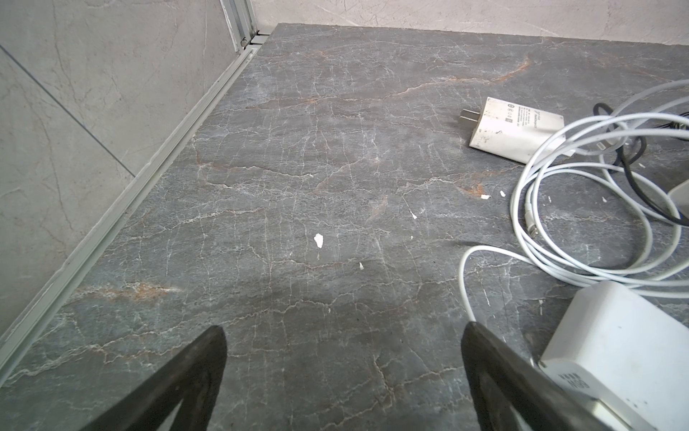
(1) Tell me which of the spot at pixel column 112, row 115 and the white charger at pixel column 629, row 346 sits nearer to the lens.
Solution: the white charger at pixel column 629, row 346
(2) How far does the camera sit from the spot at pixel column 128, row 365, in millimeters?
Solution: roughly 132 mm
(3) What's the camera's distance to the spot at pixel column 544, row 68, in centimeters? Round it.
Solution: roughly 28 cm
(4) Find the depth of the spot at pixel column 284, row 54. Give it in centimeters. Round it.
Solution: roughly 32 cm
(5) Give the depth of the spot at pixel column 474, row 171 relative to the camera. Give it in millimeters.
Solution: roughly 199 mm
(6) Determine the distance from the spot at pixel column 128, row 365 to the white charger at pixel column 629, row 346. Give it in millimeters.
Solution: roughly 248 mm
